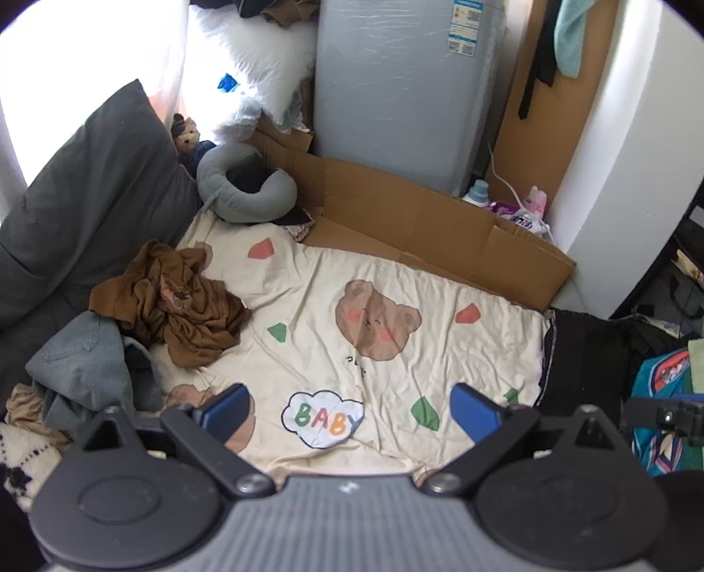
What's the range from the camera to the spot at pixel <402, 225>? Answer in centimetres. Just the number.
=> 89.5
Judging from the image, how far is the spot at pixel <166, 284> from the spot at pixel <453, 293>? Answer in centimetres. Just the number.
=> 72.0
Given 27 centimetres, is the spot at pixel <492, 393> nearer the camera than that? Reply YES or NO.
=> NO.
